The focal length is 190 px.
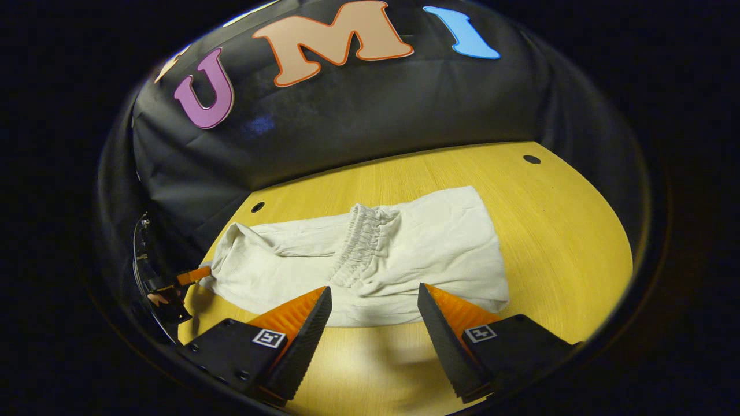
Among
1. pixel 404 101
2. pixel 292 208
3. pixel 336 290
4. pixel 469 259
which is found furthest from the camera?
pixel 292 208

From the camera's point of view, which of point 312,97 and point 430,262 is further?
point 312,97

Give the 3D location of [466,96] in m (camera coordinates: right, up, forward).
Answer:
(0.266, 0.365, 0.362)

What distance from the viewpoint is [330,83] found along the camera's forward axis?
1.149 ft

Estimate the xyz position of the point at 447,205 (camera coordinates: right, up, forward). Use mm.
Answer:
(119, 12, 272)

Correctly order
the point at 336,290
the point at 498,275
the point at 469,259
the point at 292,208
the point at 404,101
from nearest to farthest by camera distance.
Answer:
the point at 498,275, the point at 469,259, the point at 336,290, the point at 404,101, the point at 292,208

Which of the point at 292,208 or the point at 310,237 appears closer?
the point at 310,237

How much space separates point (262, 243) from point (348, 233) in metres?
0.232

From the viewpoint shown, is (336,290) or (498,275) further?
(336,290)

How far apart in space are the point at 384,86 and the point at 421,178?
29.0 centimetres

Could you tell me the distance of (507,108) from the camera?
36.1 centimetres

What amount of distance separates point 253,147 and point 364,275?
569 mm

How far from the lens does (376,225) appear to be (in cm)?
25.7

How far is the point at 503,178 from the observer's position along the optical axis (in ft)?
1.110

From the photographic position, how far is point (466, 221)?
0.236m

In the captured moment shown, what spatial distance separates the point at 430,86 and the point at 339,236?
1.553ft

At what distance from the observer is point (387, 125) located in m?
0.450

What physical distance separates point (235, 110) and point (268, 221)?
0.428m

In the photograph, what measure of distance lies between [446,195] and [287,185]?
1.798 ft

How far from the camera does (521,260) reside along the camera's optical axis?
0.628 feet

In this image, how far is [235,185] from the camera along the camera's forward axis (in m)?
0.607

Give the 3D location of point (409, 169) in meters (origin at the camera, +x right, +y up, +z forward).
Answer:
(0.102, 0.131, 0.474)

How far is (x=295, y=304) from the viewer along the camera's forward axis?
11.1 cm
